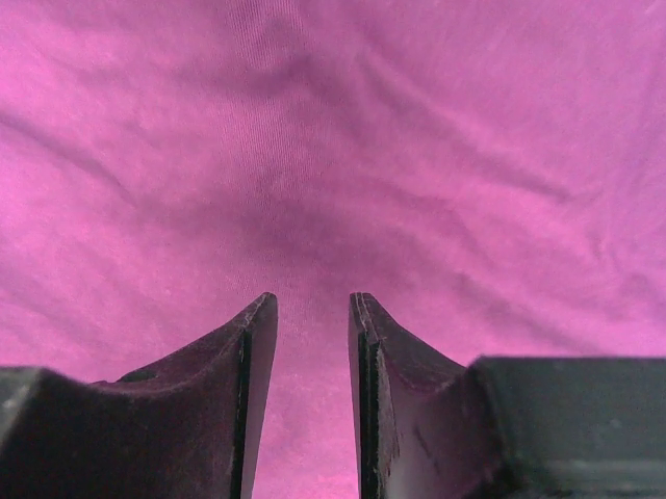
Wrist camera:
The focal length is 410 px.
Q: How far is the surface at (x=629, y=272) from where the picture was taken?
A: about 0.177 m
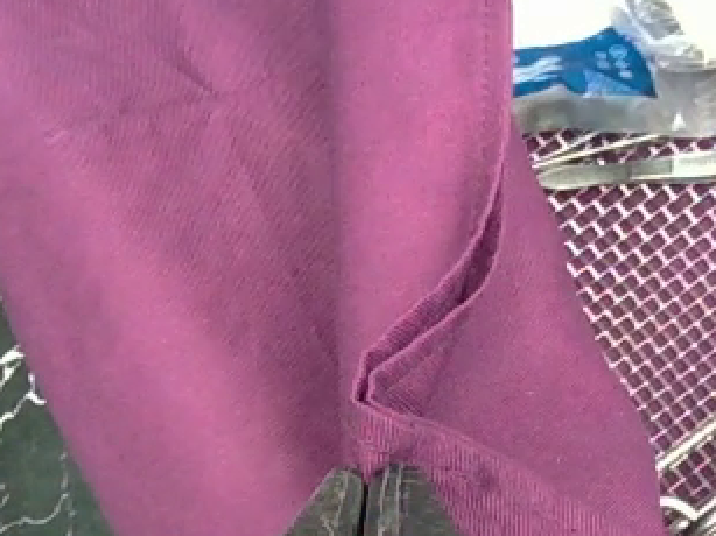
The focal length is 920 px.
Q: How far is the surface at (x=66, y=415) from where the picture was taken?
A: about 0.261 m
